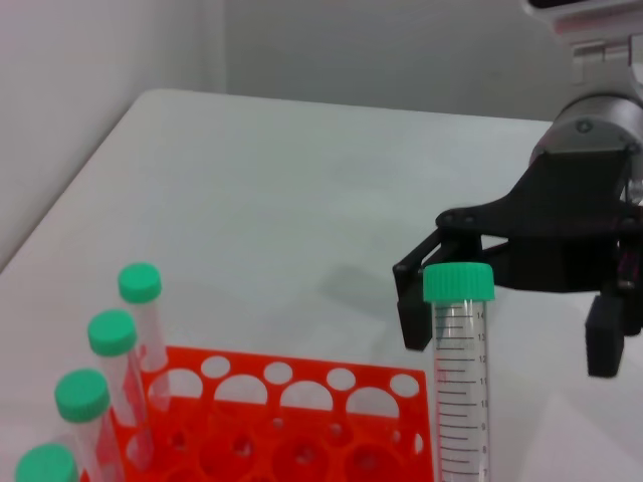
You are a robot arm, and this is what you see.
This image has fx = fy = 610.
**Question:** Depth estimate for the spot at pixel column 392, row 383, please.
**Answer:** 0.368 meters.

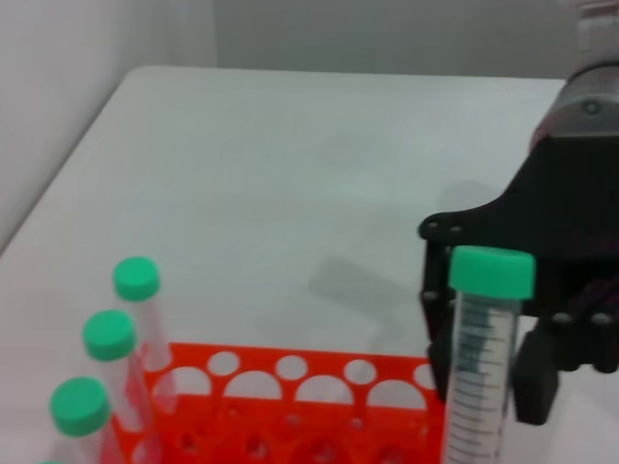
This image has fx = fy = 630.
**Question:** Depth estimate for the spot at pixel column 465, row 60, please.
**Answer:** 1.065 meters.

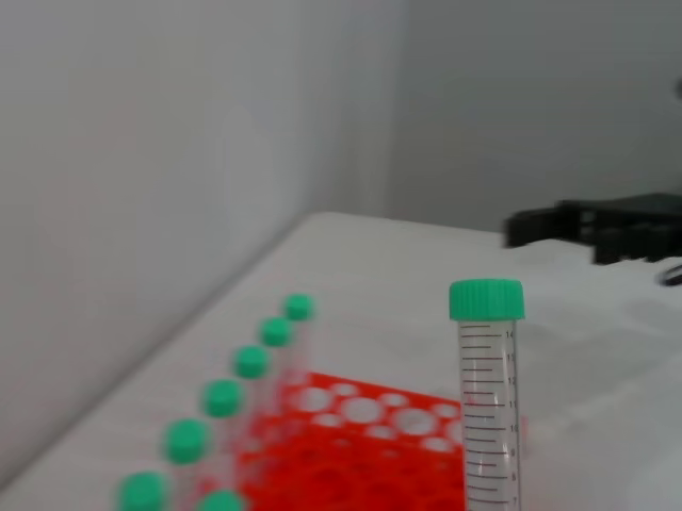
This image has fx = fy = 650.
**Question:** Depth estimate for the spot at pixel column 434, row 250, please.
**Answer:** 0.873 meters.

